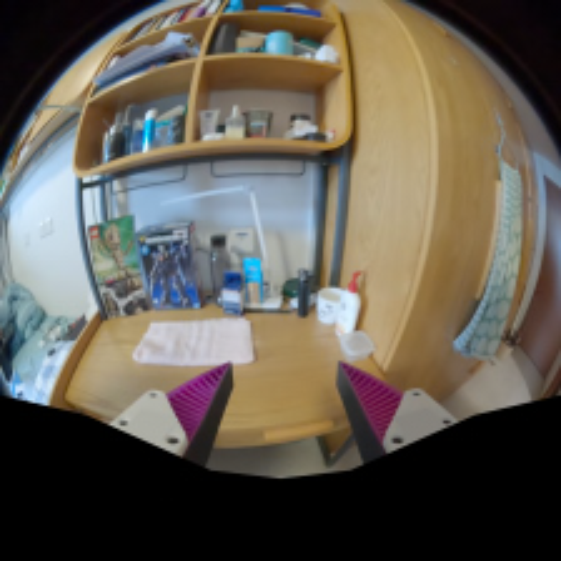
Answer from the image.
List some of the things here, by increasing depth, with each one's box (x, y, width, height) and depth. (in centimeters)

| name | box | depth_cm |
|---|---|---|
| blue spray bottle | [143, 108, 15, 45] | 41.9 |
| clear plastic container | [341, 331, 32, 32] | 54.6 |
| clear plastic container | [243, 110, 30, 28] | 56.7 |
| white pump bottle | [336, 270, 27, 66] | 58.1 |
| white towel | [133, 318, 120, 48] | 60.4 |
| robot model box | [88, 215, 62, 103] | 61.2 |
| black bottle | [298, 268, 13, 50] | 66.9 |
| robot model box | [138, 220, 65, 88] | 68.6 |
| clear water bottle | [210, 235, 20, 71] | 70.9 |
| white desk lamp | [160, 185, 123, 123] | 77.9 |

